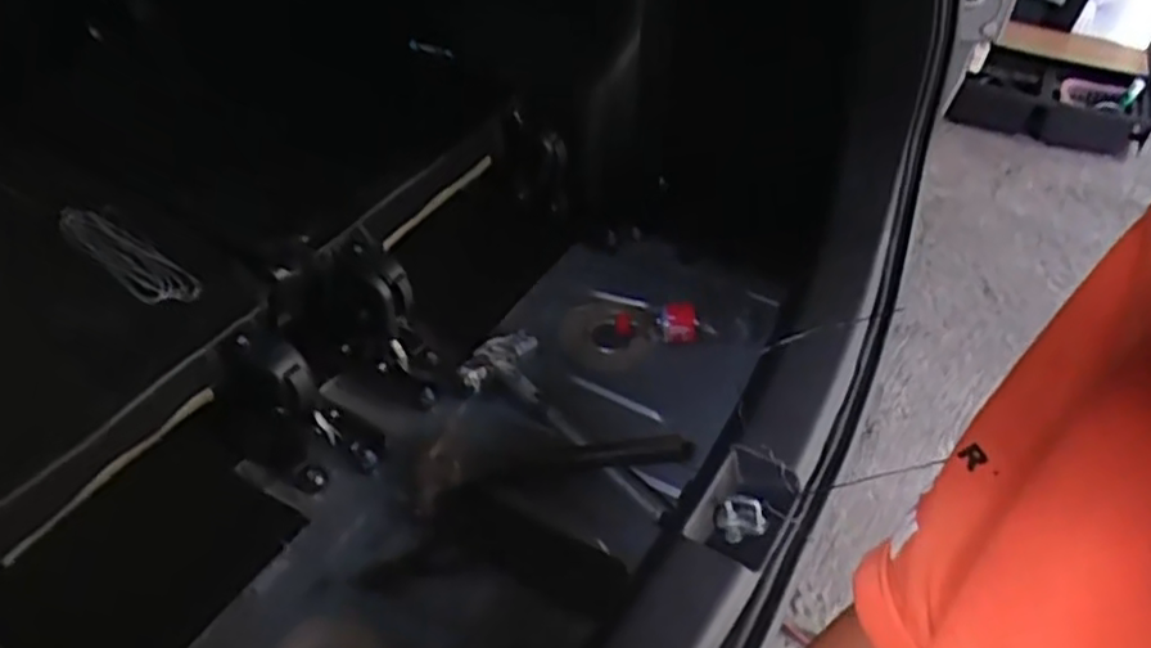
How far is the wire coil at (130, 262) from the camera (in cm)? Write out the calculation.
Edge pixels: (63, 208), (191, 302)
Physical size ≈ 17.1 cm
Size in pixels = sqrt((191 - 63)^2 + (302 - 208)^2) = 159 px
Focal length ≈ 850 px
Depth = focal length * physical size / size in pixels = 850 * 17.1 / 159 = 91.4 cm
